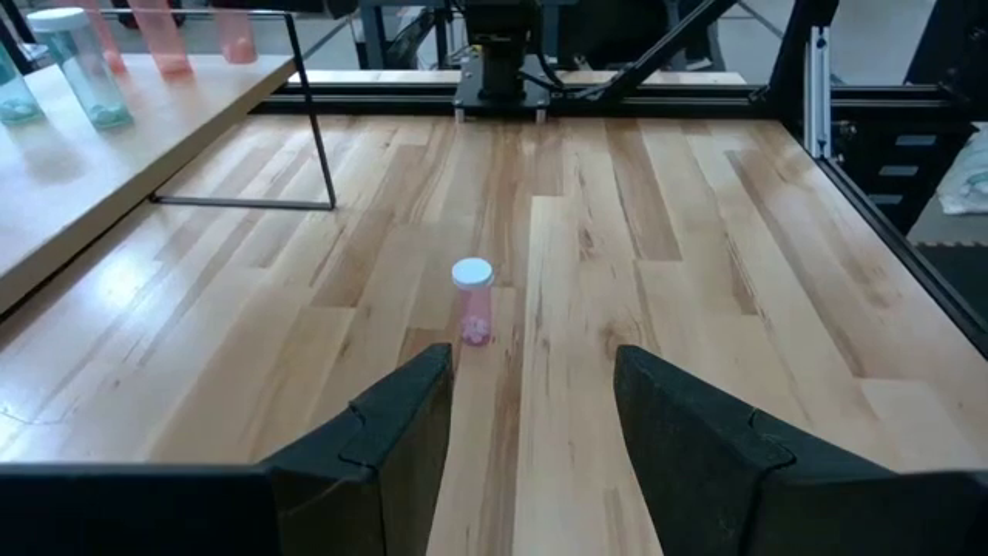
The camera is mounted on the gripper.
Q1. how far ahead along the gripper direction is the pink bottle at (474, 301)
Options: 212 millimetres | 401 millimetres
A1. 212 millimetres

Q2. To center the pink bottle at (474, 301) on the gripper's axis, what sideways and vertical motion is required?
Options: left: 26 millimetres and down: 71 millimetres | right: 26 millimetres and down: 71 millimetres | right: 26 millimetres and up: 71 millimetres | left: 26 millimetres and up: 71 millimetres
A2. left: 26 millimetres and down: 71 millimetres

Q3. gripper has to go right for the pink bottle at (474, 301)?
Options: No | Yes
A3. No

